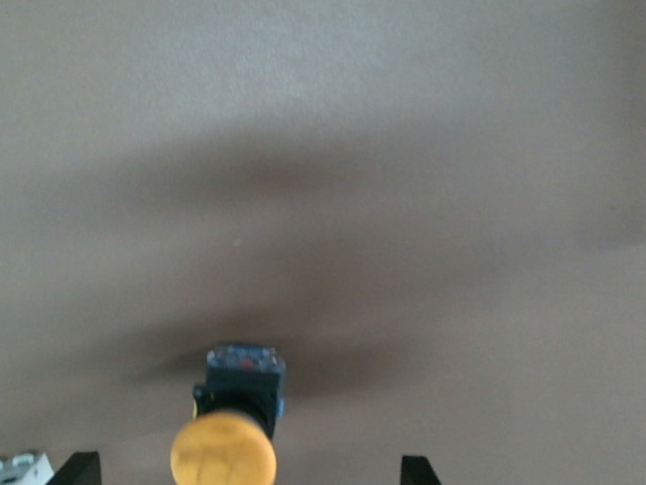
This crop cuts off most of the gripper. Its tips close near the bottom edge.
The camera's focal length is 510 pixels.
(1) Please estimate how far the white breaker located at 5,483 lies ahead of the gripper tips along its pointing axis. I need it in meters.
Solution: Approximately 0.08 meters.
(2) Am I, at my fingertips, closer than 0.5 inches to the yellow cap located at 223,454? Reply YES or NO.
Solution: NO
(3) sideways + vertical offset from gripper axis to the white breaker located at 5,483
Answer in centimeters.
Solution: You'd move 13 centimeters left and 5 centimeters down.
